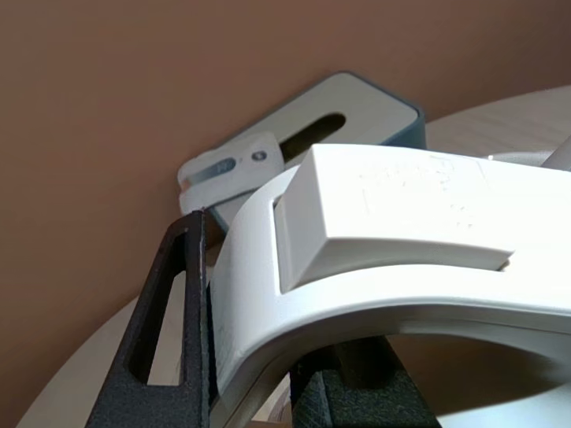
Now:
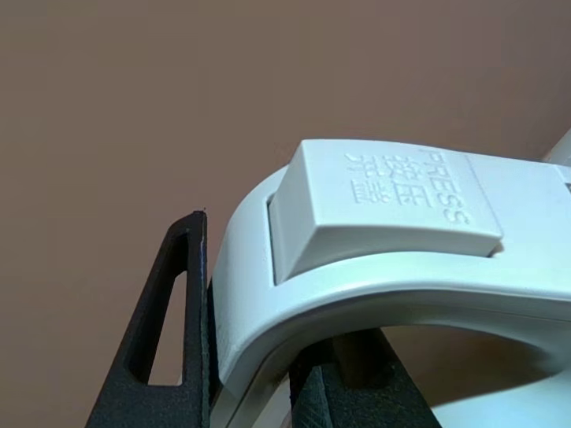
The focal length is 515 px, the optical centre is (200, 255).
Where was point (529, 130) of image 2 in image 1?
[437, 48]
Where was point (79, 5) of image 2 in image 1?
out of view
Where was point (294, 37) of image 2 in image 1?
out of view
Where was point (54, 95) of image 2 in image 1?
out of view
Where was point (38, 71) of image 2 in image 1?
out of view
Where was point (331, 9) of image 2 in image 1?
out of view
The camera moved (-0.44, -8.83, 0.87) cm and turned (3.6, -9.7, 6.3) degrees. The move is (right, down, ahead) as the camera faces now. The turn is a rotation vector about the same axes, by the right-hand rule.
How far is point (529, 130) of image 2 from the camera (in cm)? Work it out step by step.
Same point in image 1: (437, 48)
Lens distortion: small
Corrected for the turn = (437, 48) rotated by (-3.6, 9.7, -6.3) degrees = (519, 36)
Parallax in y = 36 − 130 = -94 px
Pixels from centre = 36 − 255 = -219 px
Depth = (focal length × move down − pixels from centre × move ahead) / parallax = (515 × (-8.83) − (-219) × 0.87) / (-94) = (-4547.45 − (-190.53)) / (-94) = -4356.92 / (-94) = 46.4 cm
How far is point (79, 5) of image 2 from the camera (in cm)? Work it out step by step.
Same point in image 1: out of view, so can't triangulate
Estimated depth ≈ 29.4 cm
